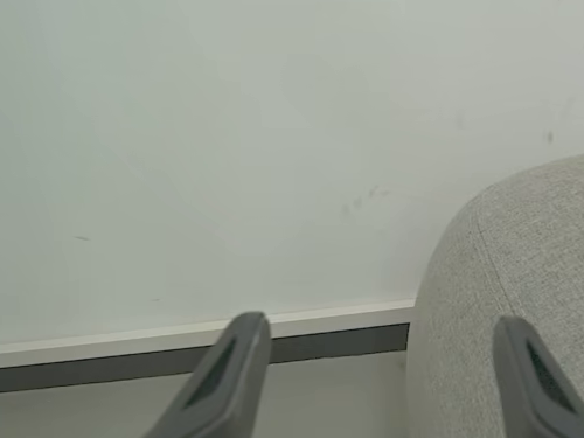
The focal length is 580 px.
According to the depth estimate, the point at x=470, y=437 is 8.4 in from the camera.
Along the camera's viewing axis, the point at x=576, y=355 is 7.3 in out.
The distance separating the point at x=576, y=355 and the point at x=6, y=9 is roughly 20.5 in.
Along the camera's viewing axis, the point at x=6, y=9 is 20.7 in out.
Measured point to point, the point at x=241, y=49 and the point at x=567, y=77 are 11.6 in apart.
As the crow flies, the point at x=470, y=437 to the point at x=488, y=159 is 15.5 in.
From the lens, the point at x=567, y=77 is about 20.2 in away.
